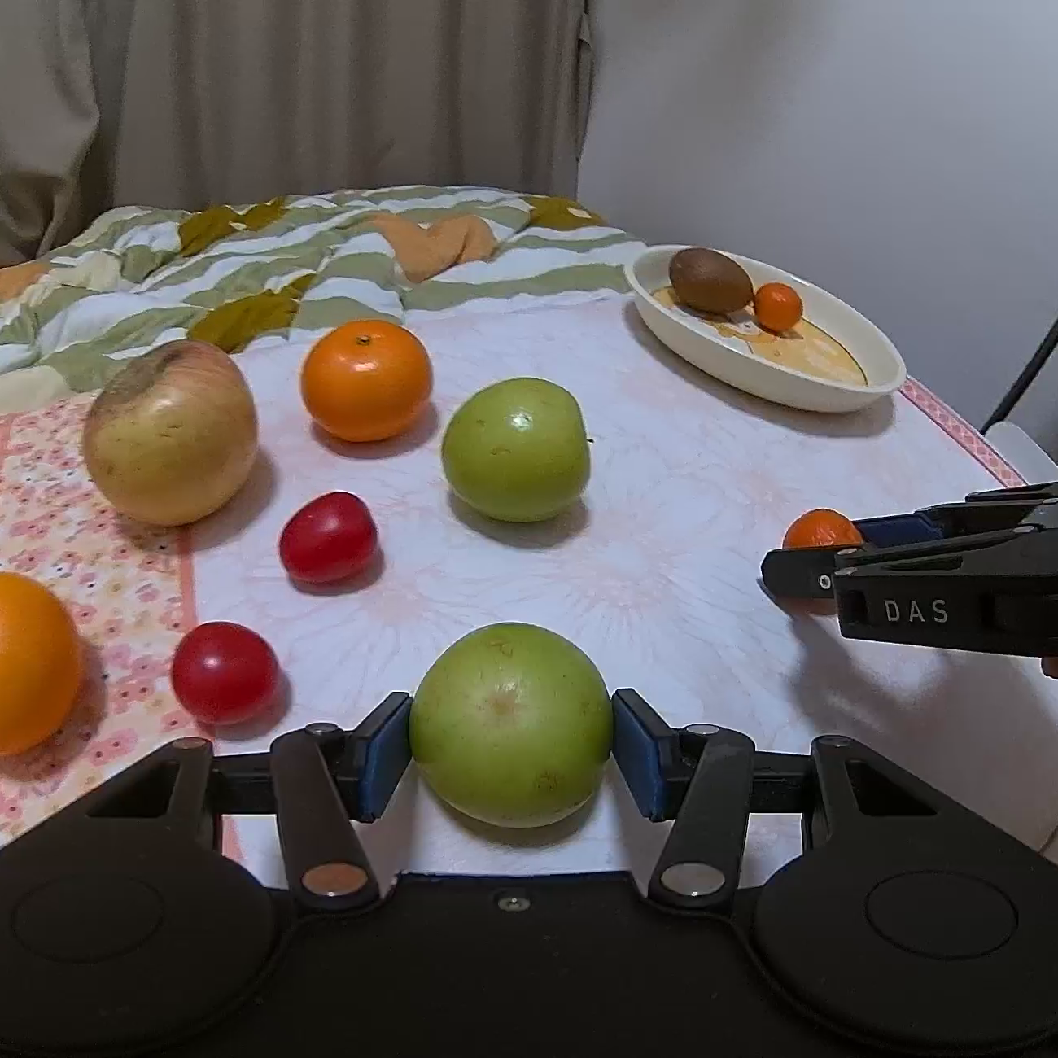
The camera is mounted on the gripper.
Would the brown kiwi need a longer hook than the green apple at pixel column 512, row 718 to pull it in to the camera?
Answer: Yes.
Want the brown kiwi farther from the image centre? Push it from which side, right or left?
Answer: Left.
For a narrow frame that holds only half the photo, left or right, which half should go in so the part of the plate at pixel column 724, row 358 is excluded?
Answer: Left.
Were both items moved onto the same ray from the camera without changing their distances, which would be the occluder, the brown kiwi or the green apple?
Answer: The green apple.
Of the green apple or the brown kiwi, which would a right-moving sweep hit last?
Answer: The brown kiwi.
